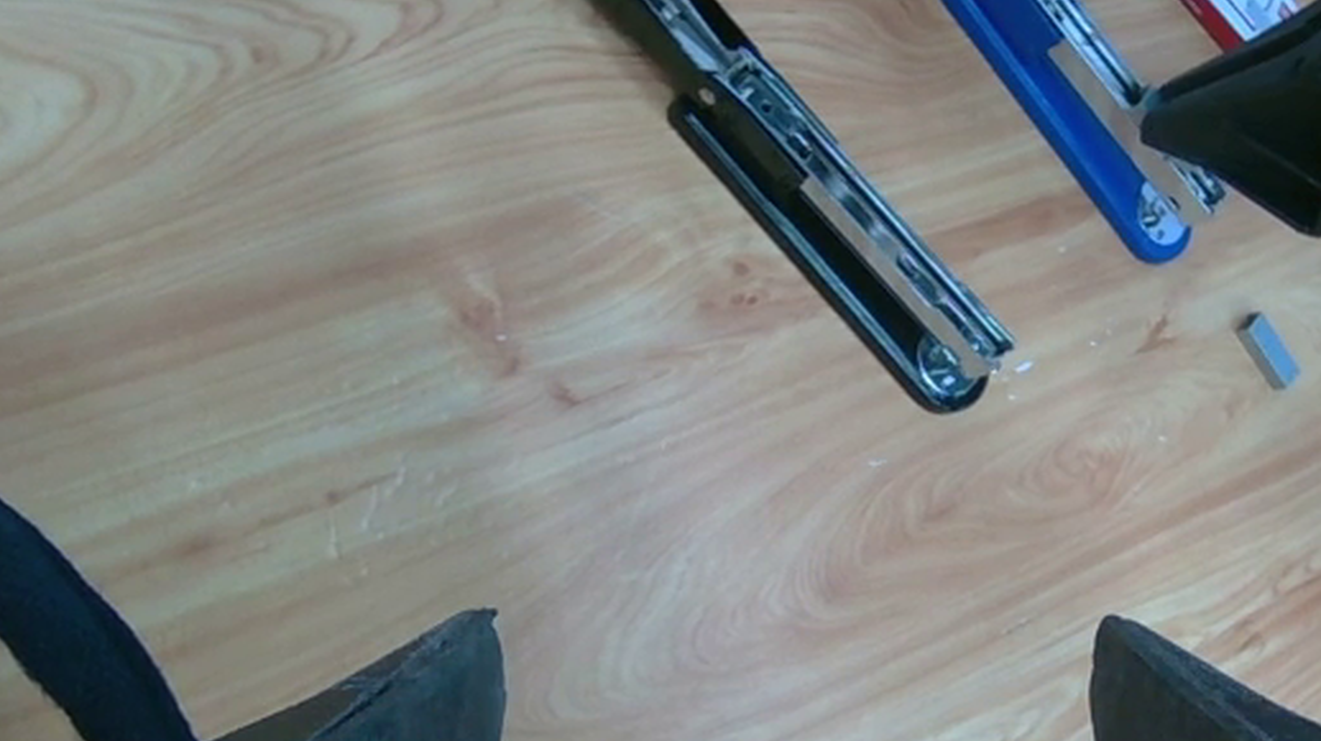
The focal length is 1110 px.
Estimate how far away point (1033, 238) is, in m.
0.45
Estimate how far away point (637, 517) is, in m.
0.36
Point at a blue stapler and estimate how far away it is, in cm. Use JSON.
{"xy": [1020, 14], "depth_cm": 42.0}
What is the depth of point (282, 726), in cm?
10.2
